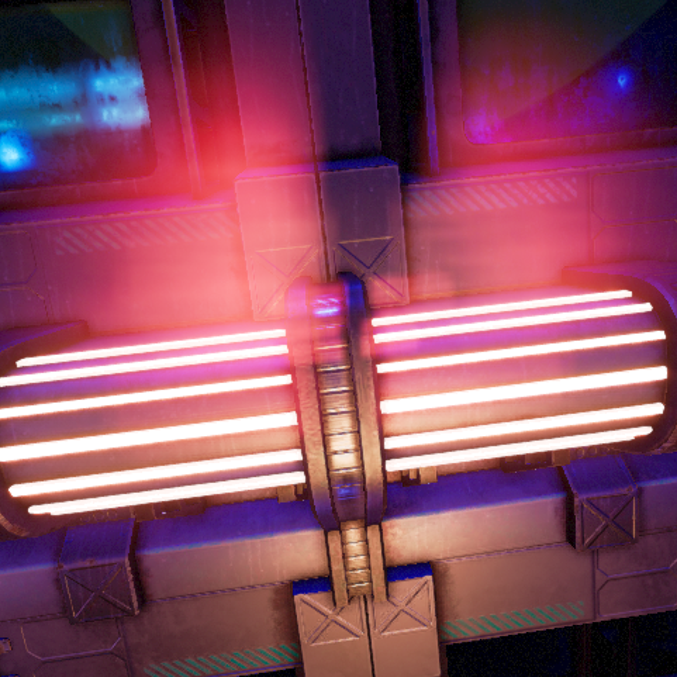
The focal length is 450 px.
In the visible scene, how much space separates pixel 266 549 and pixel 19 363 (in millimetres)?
1768

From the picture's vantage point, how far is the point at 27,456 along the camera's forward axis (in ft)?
5.95

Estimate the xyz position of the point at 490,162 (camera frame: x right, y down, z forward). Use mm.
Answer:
(1028, -1187, 2959)

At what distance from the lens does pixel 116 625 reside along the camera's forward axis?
296 centimetres

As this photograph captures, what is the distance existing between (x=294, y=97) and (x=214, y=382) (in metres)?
1.92

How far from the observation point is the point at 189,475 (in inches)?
75.1

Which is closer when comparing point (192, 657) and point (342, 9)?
point (342, 9)

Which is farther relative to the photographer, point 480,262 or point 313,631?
point 313,631

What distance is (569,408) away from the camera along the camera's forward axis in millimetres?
1878

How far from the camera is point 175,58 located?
245 centimetres

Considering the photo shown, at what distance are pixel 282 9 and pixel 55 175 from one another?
1.85m

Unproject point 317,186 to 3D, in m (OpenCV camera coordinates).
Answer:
(-0.11, -0.80, 2.34)

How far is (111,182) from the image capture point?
2936mm

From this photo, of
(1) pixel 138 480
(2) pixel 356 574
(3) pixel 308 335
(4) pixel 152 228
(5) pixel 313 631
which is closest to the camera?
(3) pixel 308 335

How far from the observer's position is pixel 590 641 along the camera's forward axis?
12.3ft

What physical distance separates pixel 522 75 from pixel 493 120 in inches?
14.1

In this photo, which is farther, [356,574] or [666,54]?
[666,54]

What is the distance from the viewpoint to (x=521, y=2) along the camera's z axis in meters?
2.95

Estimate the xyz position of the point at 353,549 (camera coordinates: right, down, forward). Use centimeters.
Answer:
(10, 121, 263)

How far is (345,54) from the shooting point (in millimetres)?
2713

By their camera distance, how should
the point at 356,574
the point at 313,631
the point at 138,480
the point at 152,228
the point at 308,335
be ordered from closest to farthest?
the point at 308,335 < the point at 138,480 < the point at 152,228 < the point at 356,574 < the point at 313,631

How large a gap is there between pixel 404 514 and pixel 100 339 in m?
2.06

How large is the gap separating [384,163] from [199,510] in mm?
2302
